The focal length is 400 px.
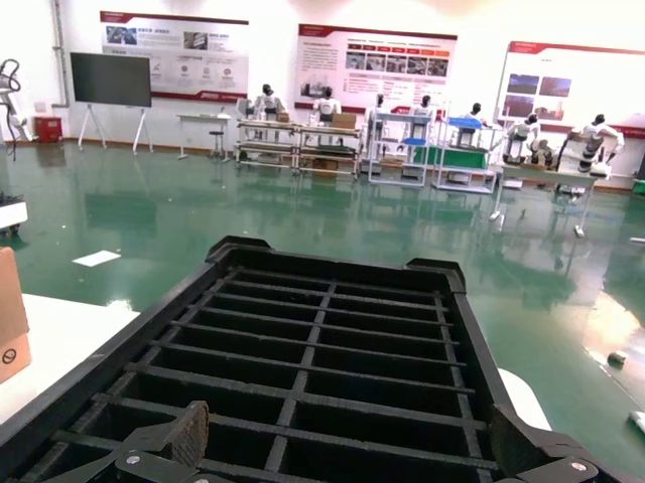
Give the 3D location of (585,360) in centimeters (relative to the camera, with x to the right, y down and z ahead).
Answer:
(133.4, 59.8, 200.1)

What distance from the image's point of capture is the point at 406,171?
6.496 meters

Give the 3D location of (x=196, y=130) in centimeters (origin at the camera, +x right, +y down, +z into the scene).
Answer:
(-233.5, -207.2, 714.8)

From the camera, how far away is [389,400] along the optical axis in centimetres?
34.4

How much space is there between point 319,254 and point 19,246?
2.178 meters

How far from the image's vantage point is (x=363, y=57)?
6682mm

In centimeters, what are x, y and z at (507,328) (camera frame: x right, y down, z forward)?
(105.3, 48.7, 226.3)

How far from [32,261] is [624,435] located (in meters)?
3.290

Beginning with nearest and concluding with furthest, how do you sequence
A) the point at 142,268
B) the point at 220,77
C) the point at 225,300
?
the point at 225,300
the point at 142,268
the point at 220,77

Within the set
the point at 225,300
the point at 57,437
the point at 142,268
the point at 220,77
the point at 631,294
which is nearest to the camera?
the point at 57,437

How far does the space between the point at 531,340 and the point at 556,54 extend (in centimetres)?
580.8

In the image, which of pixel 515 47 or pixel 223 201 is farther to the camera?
pixel 515 47

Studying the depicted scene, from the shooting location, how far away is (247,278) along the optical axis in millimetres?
541

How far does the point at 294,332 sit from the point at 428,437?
17.4 centimetres

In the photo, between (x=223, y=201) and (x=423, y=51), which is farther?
(x=423, y=51)

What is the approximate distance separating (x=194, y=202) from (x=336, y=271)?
425.4 cm

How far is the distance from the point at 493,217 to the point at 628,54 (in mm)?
3715

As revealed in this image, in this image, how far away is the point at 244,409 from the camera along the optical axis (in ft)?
1.055

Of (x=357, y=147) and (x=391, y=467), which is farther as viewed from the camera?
(x=357, y=147)

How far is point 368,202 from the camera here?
535.0 cm

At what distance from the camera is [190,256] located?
2.896 metres

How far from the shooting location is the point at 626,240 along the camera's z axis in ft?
15.146

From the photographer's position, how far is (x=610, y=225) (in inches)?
208.03
